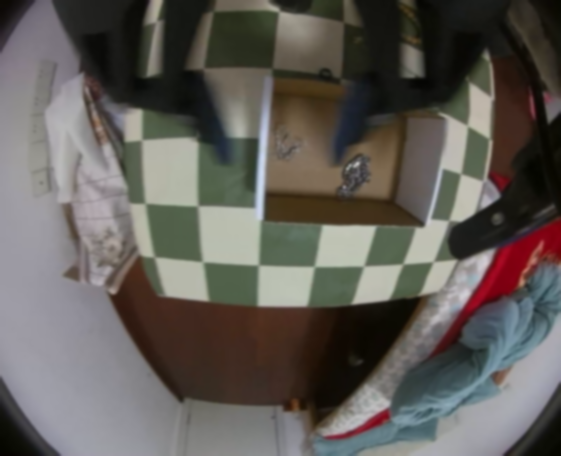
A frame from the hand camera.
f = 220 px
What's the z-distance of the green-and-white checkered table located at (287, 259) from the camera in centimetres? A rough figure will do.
around 29 cm
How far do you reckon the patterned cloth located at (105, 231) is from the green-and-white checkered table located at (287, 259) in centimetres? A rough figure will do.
around 56 cm
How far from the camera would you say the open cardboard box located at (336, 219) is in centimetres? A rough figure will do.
around 20 cm
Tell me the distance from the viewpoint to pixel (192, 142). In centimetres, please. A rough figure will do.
around 22 cm
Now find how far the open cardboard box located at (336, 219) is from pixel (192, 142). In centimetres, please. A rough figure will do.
around 18 cm
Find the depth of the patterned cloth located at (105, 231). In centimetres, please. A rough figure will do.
around 48 cm
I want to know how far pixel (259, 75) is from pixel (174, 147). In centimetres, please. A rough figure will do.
around 13 cm
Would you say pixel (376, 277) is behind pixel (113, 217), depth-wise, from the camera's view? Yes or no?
no
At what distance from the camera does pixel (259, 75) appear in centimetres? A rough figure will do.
around 20 cm
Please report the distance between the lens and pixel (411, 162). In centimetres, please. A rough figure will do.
around 22 cm
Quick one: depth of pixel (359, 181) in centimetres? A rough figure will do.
around 25 cm
